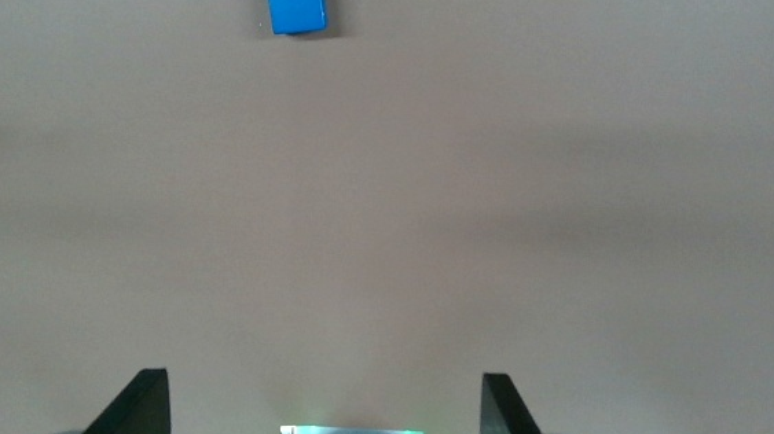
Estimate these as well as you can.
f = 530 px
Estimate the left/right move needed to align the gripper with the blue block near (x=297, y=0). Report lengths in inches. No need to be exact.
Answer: left by 2
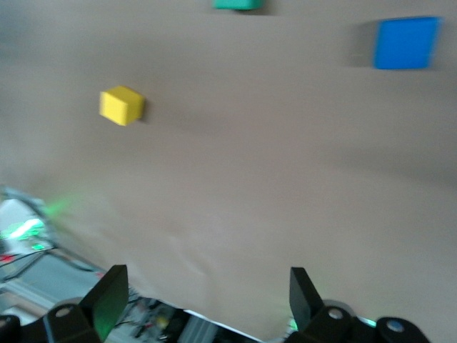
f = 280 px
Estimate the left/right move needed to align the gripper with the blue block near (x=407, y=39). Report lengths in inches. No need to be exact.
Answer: right by 8
